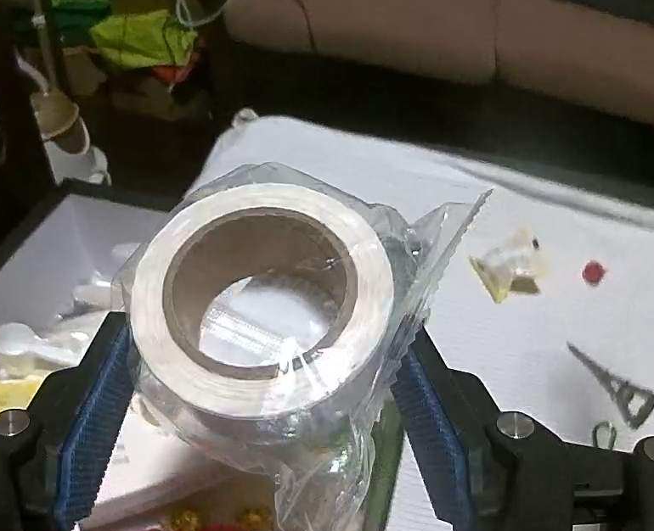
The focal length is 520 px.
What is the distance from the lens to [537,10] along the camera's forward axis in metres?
1.09

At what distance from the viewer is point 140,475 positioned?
23.2 cm

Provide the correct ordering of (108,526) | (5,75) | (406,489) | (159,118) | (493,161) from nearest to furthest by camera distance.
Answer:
(108,526) < (406,489) < (493,161) < (5,75) < (159,118)

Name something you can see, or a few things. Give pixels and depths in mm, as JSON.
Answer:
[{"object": "box", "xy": [36, 239], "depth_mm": 348}, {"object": "packet", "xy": [505, 271], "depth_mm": 462}, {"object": "bagged tape", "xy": [265, 290], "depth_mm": 134}]

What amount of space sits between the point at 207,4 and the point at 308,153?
0.78 m

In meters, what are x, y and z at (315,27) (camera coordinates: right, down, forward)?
(-0.016, -0.497, 1.021)

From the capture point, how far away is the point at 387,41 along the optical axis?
3.293 ft

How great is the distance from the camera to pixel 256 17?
105.3 cm

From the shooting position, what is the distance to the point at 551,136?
1.05m

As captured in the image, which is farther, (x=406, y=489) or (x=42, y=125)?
(x=42, y=125)

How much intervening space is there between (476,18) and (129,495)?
1131mm

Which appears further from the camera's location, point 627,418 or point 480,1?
point 480,1

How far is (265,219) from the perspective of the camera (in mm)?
129

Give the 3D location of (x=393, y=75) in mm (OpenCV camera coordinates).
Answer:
(150, -401, 1067)

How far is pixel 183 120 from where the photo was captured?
1.40m

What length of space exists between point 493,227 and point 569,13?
89.1 cm

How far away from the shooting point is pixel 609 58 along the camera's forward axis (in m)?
0.94

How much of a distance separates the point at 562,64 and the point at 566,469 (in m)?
1.07
